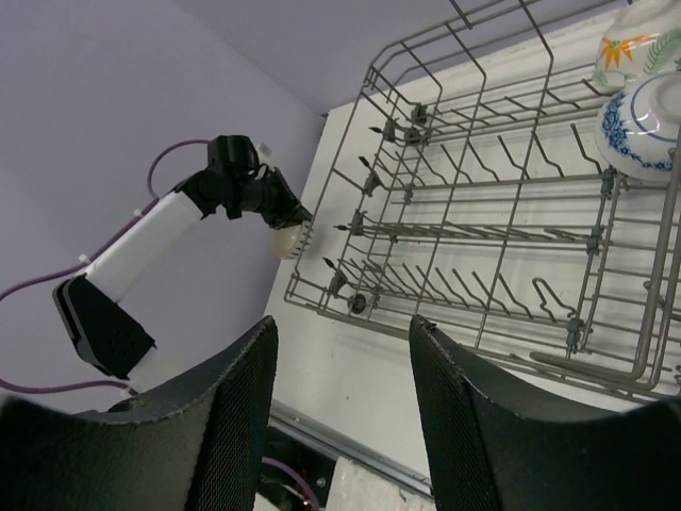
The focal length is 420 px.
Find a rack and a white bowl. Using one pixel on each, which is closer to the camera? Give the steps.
Rack: at (491, 224), depth ≈ 61.0 cm
White bowl: at (640, 121), depth ≈ 40.0 cm
Comparison: 40.0 < 61.0
Answer: white bowl
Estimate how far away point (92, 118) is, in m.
0.756
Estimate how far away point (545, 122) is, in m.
0.605
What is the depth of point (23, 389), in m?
0.693
